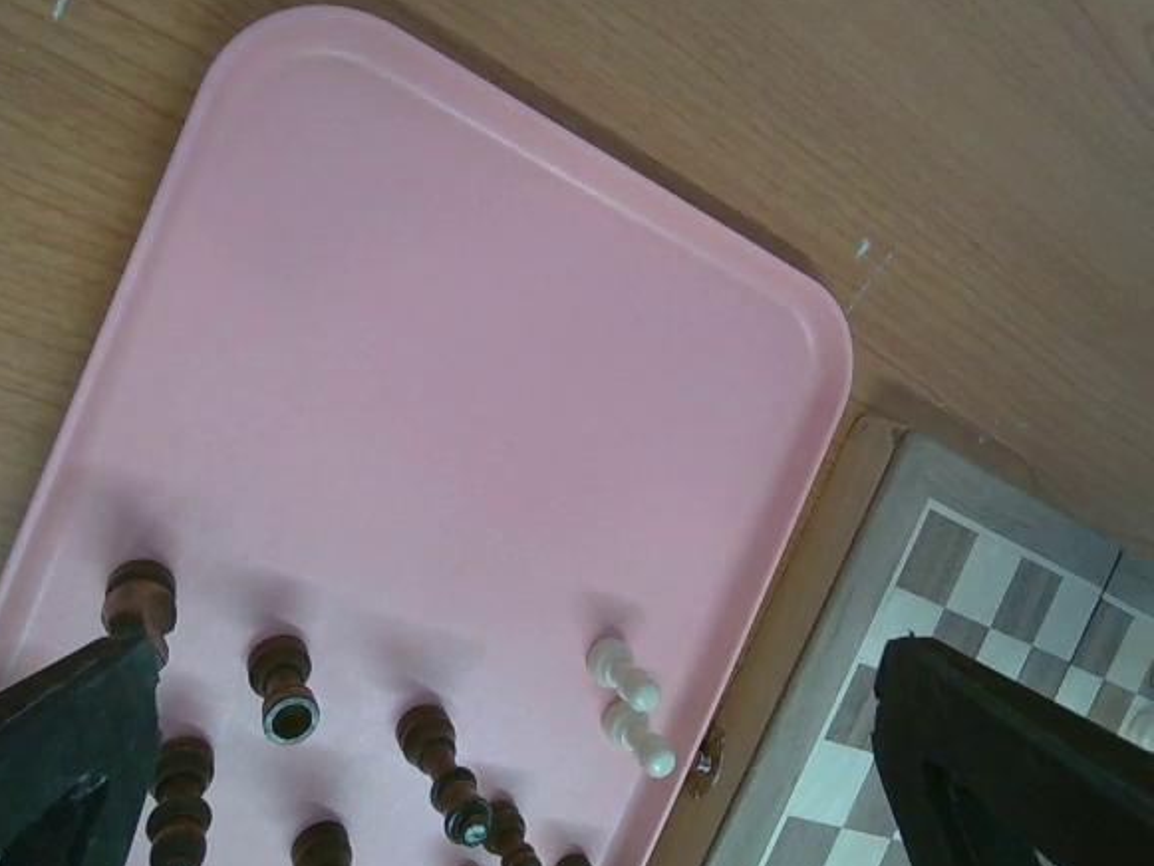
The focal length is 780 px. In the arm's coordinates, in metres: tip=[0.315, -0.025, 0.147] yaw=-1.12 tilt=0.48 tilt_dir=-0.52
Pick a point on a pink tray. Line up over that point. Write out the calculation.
Pink tray: at (445, 402)
Where the gripper would land: (330, 456)
Error right in the image ≈ 0.033 m
Error up in the image ≈ 0.013 m
Image right, in the arm's axes = (cos(yaw), sin(yaw)) = (cos(-1.12), sin(-1.12)) = (0.436, -0.900)
Image up, in the arm's axes = (-sin(yaw), cos(yaw)) = (0.900, 0.436)
Move = error right * image right + error up * image up = 0.033 * (0.436, -0.900) + 0.013 * (0.900, 0.436) = (0.026, -0.024) m
Goal = tip + move = (0.315, -0.025) + (0.026, -0.024) = (0.341, -0.049) m
Distance to move = sqrt(0.026^2 + (-0.024)^2) = 0.035 m
Lined up before the move (within 0.02 m)? 0.035 >= 0.02, so no
